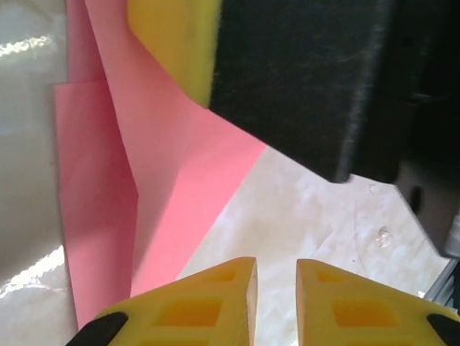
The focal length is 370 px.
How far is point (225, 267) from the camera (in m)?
0.08
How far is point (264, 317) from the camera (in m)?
0.17
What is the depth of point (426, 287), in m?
0.31
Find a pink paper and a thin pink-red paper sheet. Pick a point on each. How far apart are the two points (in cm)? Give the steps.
Pink paper: at (99, 196), depth ≈ 10.6 cm
Thin pink-red paper sheet: at (188, 159), depth ≈ 12.5 cm
Difference across the image ≈ 2.4 cm
Depth difference = 12.5 - 10.6 = 1.9 cm
Straight-line distance = sqrt(difference across the image^2 + depth difference^2) = sqrt(2.4^2 + 1.9^2) = 3.1 cm
